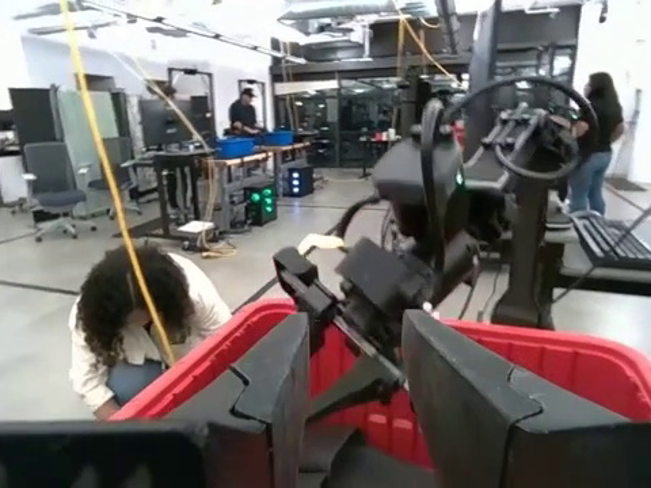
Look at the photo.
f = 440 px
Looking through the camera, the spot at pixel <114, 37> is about 526 cm away.
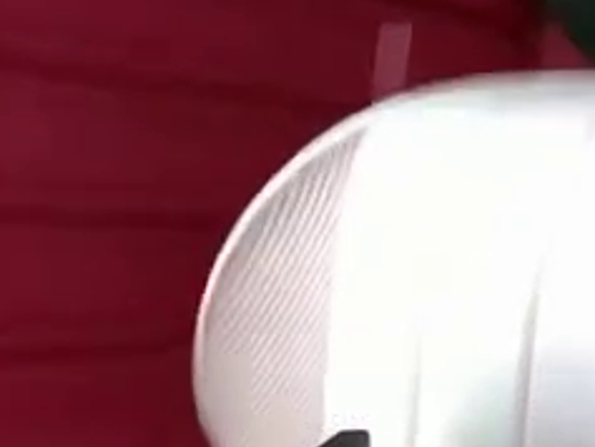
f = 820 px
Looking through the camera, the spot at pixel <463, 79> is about 25 cm away.
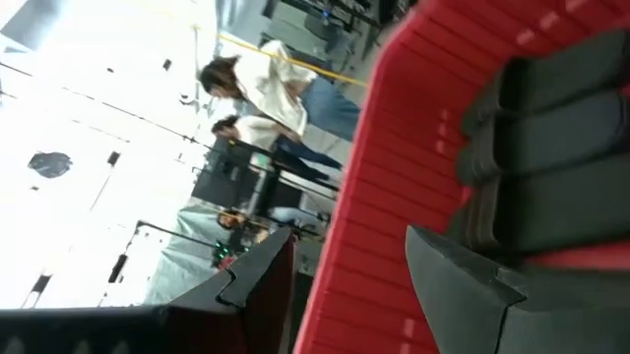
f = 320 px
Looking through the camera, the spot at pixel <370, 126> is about 49 cm away.
